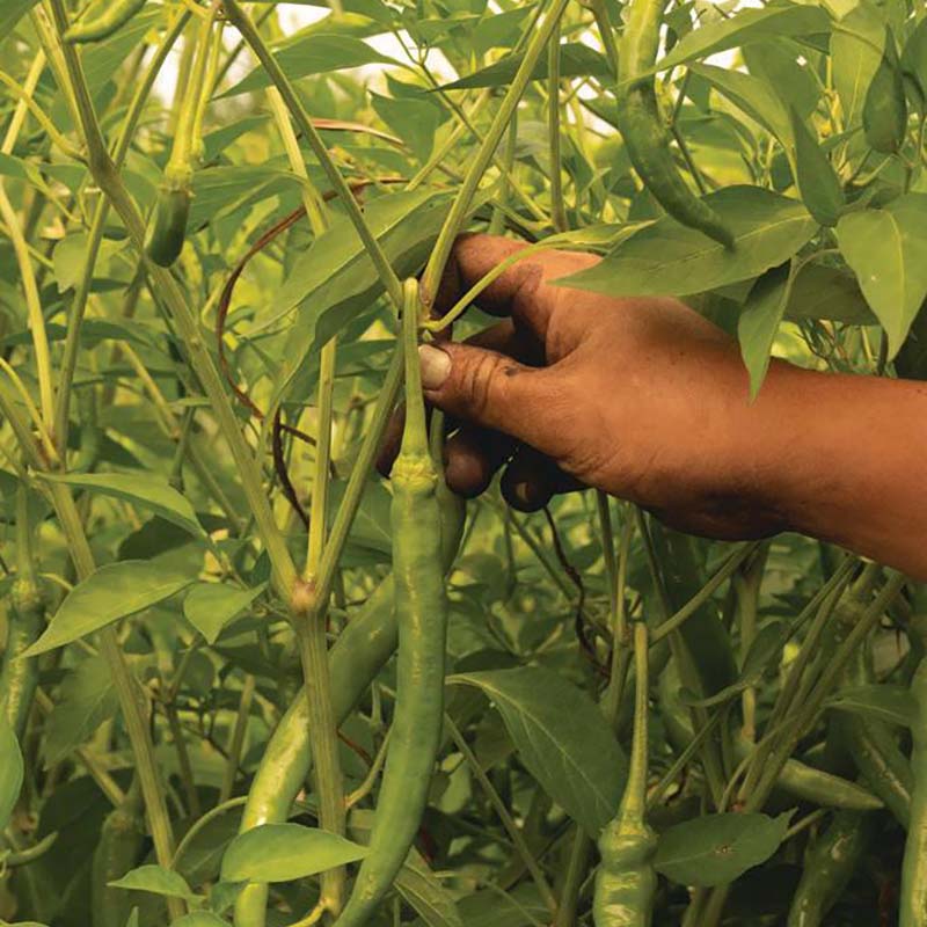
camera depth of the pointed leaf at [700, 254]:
804 millimetres.
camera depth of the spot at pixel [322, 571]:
868 millimetres.
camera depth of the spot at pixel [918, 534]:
866 millimetres.
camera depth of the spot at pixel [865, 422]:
860 millimetres.
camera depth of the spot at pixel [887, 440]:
857 millimetres.
